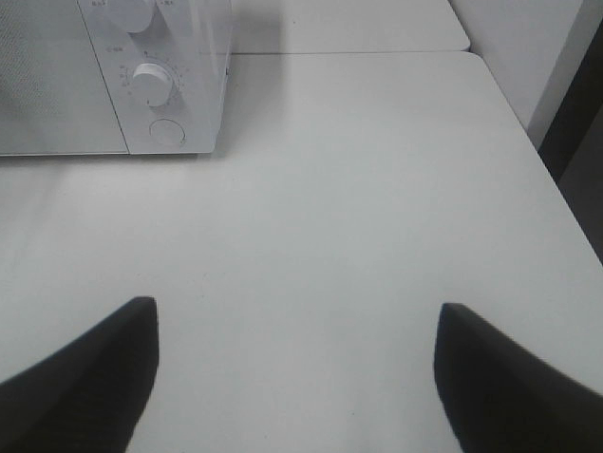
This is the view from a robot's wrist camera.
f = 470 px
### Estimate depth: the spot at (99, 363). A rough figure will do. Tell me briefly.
That's 3 inches.

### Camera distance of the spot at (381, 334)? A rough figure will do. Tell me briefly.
Roughly 15 inches.

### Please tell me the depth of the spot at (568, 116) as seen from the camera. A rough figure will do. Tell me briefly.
23 inches or so.

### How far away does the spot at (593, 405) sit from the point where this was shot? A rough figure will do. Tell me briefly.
The spot at (593, 405) sits about 3 inches away.

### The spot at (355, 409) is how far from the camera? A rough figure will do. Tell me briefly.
Its depth is about 14 inches.

